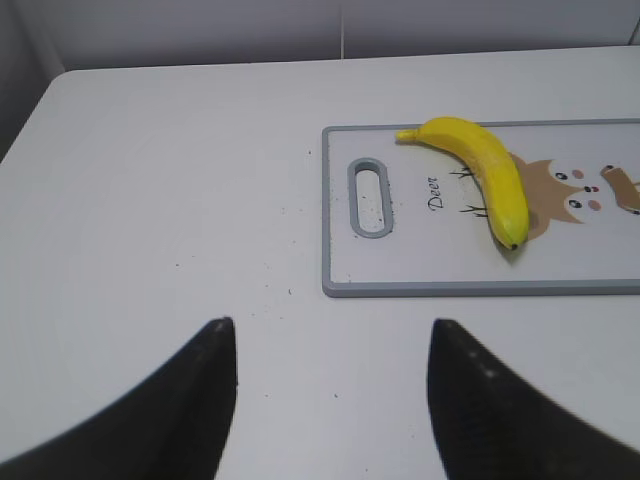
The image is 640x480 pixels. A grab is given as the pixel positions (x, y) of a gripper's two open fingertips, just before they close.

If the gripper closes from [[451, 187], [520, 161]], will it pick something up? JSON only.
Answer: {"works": true}

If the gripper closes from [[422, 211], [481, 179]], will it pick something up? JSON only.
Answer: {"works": false, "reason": "finger_hits_object"}

